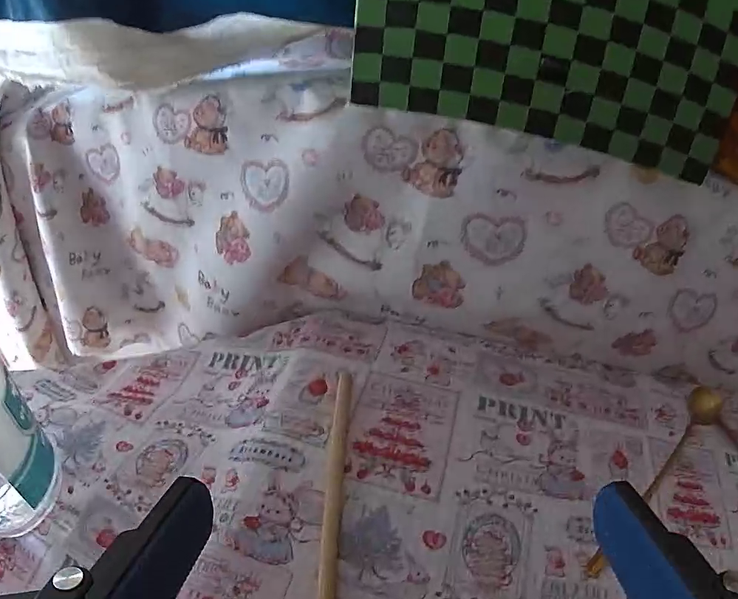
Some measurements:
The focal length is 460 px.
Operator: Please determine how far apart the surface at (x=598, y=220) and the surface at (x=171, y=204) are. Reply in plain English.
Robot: They're about 10.2 in apart.
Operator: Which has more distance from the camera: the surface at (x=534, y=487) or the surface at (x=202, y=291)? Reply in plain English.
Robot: The surface at (x=202, y=291) lies farther out.
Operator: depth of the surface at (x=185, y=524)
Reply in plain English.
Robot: Estimated at 3.5 in.
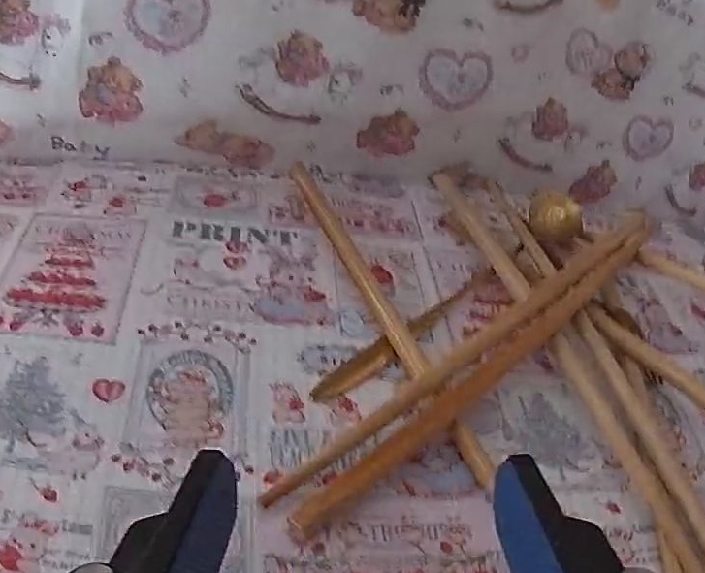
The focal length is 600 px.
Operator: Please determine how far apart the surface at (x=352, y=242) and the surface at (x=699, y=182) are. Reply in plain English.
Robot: They're about 9.8 in apart.
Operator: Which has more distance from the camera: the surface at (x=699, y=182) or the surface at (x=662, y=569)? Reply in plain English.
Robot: The surface at (x=699, y=182) lies farther out.
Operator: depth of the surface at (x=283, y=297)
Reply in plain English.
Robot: Estimated at 9.0 in.
